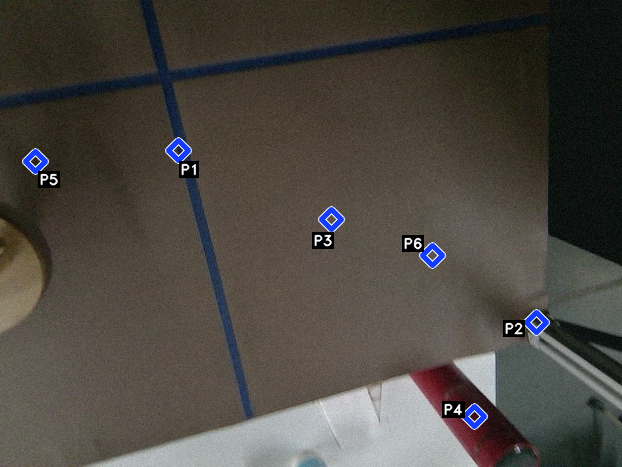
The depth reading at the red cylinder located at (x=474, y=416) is 23.1 inches.
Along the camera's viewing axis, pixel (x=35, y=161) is 15.5 inches out.
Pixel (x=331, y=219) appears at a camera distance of 18.7 inches.
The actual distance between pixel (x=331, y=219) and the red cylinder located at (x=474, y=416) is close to 13.3 inches.
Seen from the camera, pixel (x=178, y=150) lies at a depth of 16.5 inches.
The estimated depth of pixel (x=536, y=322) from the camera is 23.1 inches.
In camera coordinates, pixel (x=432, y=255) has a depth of 20.3 inches.
